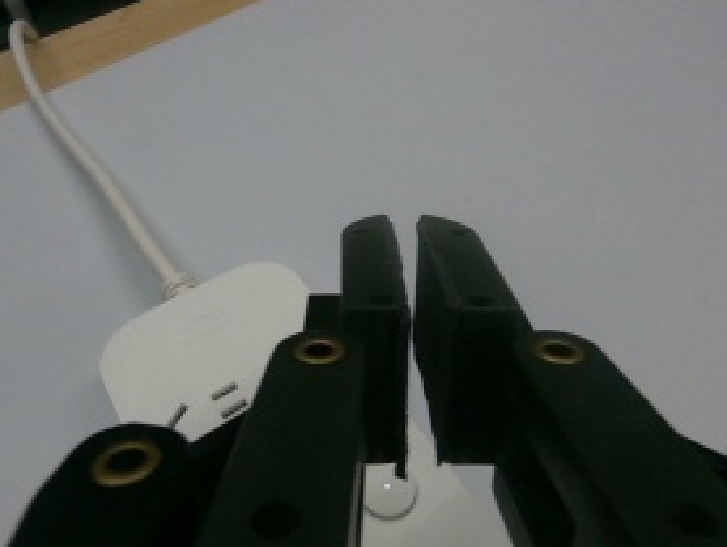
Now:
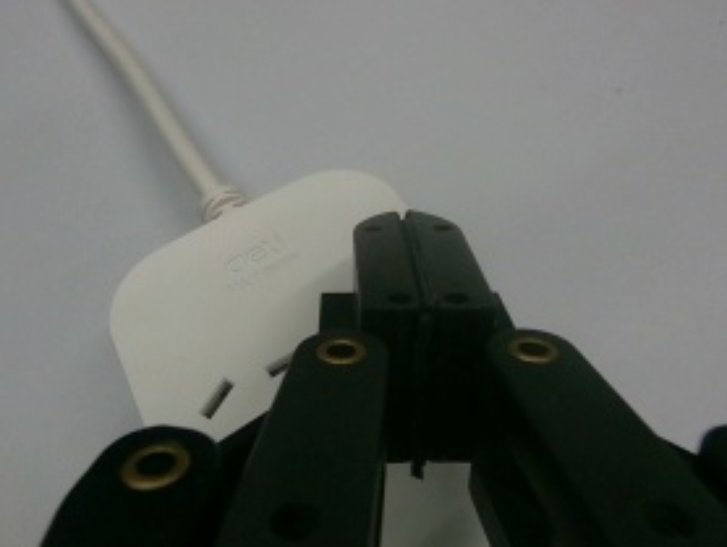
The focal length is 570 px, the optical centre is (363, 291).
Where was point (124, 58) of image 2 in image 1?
[98, 174]
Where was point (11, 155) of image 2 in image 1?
[4, 250]
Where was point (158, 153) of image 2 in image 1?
[126, 247]
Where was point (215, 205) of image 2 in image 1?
[173, 287]
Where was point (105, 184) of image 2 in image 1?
[84, 272]
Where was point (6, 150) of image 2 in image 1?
out of view
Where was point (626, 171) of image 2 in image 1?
hidden
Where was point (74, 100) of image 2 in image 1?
[56, 206]
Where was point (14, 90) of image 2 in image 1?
[4, 197]
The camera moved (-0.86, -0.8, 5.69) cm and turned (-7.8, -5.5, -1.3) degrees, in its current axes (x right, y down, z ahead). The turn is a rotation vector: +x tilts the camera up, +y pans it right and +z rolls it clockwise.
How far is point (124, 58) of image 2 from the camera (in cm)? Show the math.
Match in image 1: (98, 174)
Lens distortion: small
Without the rotation = (98, 174) rotated by (7.8, 5.5, 1.3) degrees = (157, 91)
Disparity in x = 157 − 124 = 33 px
Pixels from centre = 157 − 363 = -206 px
Depth = (focal length × move right − pixels from centre × move ahead) ÷ disparity = (570 × (-0.86) − (-206) × 5.69) ÷ 33 = (-490.2 − (-1172.14)) ÷ 33 = 681.94 ÷ 33 = 20.7 cm
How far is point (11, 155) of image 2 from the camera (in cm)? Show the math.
Match in image 1: (4, 250)
Lens distortion: small
Without the rotation = (4, 250) rotated by (7.8, 5.5, 1.3) degrees = (72, 168)
Disparity in x = 72 − 11 = 61 px
Pixels from centre = 72 − 363 = -291 px
Depth = (focal length × move right − pixels from centre × move ahead) ÷ disparity = (570 × (-0.86) − (-291) × 5.69) ÷ 61 = (-490.2 − (-1655.79)) ÷ 61 = 1165.59 ÷ 61 = 19.1 cm
